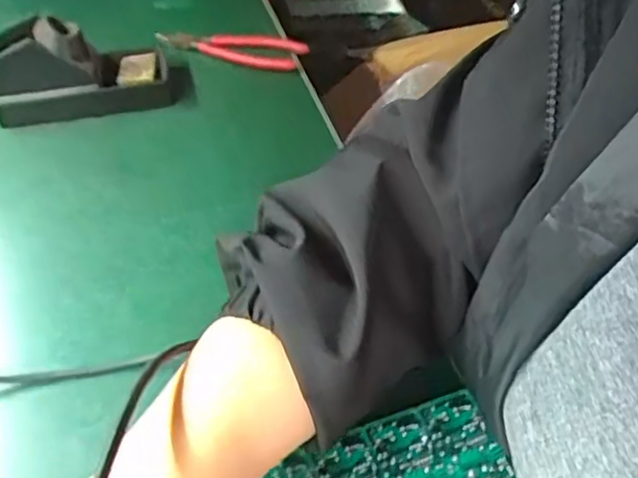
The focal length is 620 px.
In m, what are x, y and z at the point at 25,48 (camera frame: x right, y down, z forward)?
(-0.232, -0.151, 0.498)

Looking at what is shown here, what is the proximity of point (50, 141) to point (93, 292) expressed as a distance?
178mm

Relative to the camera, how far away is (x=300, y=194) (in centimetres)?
30.4

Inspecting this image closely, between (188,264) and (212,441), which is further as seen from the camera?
(188,264)

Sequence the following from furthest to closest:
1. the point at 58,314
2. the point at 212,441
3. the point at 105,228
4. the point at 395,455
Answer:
the point at 105,228 → the point at 58,314 → the point at 395,455 → the point at 212,441

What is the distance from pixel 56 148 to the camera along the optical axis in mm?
527

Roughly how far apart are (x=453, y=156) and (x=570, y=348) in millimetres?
100

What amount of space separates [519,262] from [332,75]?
1.00 m

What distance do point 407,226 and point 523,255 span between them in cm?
7.4

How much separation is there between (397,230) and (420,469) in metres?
0.13

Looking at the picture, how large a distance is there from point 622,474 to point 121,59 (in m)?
0.52

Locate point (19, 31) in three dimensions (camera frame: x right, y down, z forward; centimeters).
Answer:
(-24.1, -16.8, 50.8)

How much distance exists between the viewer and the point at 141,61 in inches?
22.48

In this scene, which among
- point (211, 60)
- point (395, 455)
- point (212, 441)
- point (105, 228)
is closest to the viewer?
point (212, 441)

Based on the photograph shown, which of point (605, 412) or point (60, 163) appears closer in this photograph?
point (605, 412)

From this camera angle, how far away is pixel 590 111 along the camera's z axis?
0.718 ft

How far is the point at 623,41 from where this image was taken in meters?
0.21

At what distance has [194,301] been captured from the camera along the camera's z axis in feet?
1.37

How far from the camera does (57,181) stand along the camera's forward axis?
503 millimetres

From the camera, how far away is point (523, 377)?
25.6cm

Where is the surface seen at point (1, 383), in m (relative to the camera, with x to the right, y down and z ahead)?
(-0.188, 0.086, 0.374)

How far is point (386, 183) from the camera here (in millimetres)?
293

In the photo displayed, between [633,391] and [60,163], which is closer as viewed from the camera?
[633,391]
